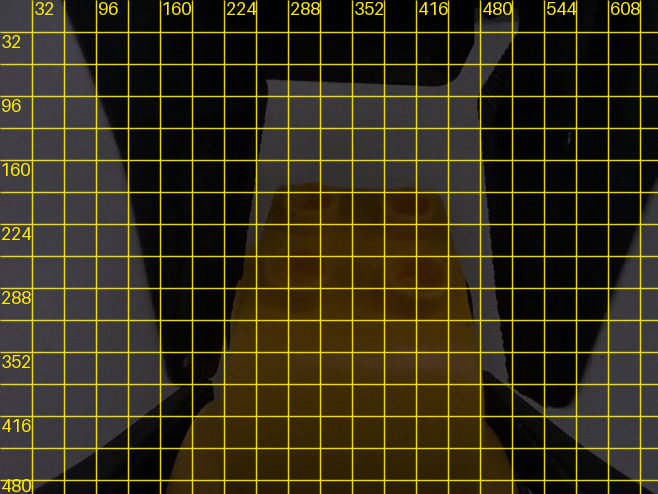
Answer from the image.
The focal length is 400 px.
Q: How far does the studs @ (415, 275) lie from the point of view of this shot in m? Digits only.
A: 0.059
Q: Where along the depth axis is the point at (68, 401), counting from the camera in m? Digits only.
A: 0.105
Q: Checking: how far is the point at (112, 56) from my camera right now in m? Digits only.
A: 0.050
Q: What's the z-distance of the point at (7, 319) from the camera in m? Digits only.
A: 0.121
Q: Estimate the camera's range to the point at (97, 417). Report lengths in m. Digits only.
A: 0.103
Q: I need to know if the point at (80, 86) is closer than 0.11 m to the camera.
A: No.
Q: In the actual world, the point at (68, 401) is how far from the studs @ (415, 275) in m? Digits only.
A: 0.102
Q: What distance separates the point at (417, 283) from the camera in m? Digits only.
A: 0.058
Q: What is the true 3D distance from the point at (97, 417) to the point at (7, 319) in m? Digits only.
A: 0.048
